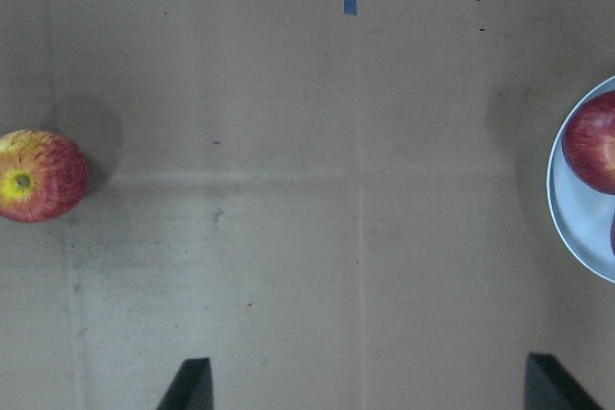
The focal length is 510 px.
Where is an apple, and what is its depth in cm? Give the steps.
Position in the image: (35, 172)
Endpoints: (36, 131), (36, 221)
Size in pixels = 221 - 131 = 90 px
True size: about 6.7 cm
Distance from the camera = focal length * true size / size in pixels = 510 * 6.7 / 90 = 38.0 cm
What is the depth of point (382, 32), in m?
0.42
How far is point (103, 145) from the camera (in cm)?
43.3
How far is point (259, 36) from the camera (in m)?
0.42
